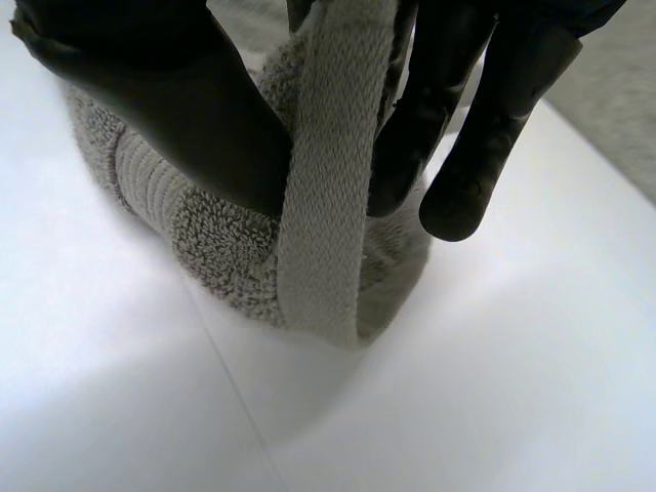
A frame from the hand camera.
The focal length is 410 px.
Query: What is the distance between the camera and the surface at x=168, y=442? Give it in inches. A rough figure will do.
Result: The surface at x=168, y=442 sits 9 inches from the camera.
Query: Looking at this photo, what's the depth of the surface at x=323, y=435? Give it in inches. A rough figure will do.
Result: The camera is separated from the surface at x=323, y=435 by 10 inches.
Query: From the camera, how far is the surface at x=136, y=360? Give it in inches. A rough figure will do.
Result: From the viewpoint of this photo, the surface at x=136, y=360 is 10 inches away.
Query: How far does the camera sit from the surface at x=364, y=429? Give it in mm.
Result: The distance between the lens and the surface at x=364, y=429 is 266 millimetres.
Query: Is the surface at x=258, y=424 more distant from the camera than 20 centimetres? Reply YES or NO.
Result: YES
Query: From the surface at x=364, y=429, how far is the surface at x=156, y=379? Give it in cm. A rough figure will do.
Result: The distance separating the surface at x=364, y=429 and the surface at x=156, y=379 is roughly 14 centimetres.
